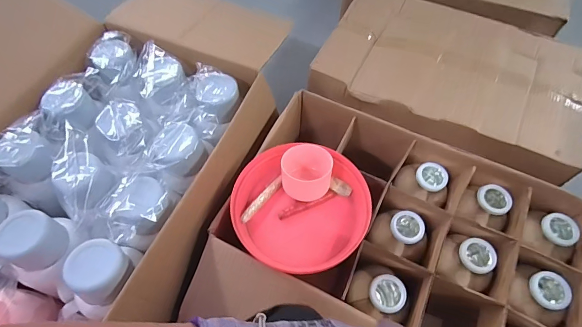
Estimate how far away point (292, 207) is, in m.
0.591
